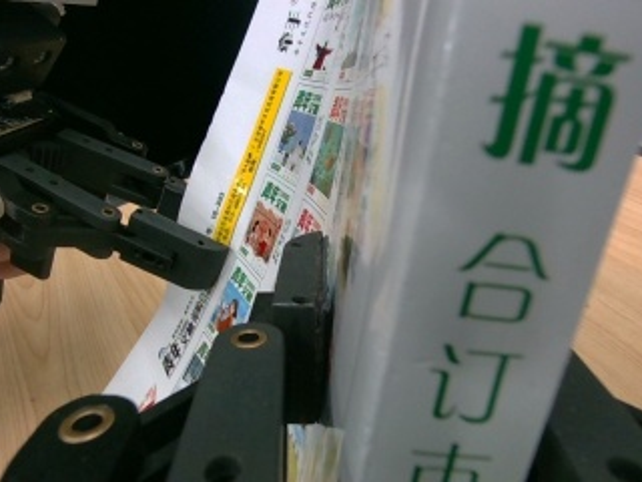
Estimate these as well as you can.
distance from camera to the spot at pixel (197, 195)? Reply in plain English.
The camera is 8.0 inches from the spot at pixel (197, 195).
Can you estimate how far the spot at pixel (197, 195) is from the spot at pixel (15, 187)? Reply in plain English.
It's about 2.8 inches.
What's the depth to the spot at pixel (512, 348)? Reply in plain English.
Looks like 1.7 inches.
Is distance camera to the spot at pixel (49, 229) smaller than 10 inches? Return a boolean.
True
What distance separates the spot at pixel (189, 217) from the spot at pixel (49, 229)? Reply in plain English.
About 2.4 inches.
Quick check: how far is the spot at pixel (77, 153) from the spot at pixel (512, 348)? Reply in plain English.
That's roughly 8.5 inches.
please estimate depth for the spot at pixel (189, 217)
Reply in plain English.
Close to 8.1 inches.
Tell me the distance between the camera and the spot at pixel (15, 187). Reply in plain English.
Roughly 6.3 inches.
